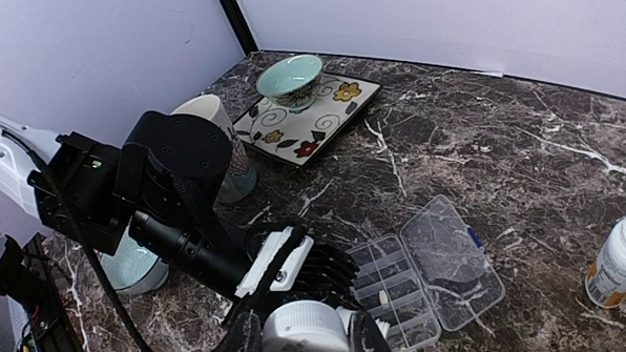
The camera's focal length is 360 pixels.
Are my fingertips within 0.7 metres of the mug?

Yes

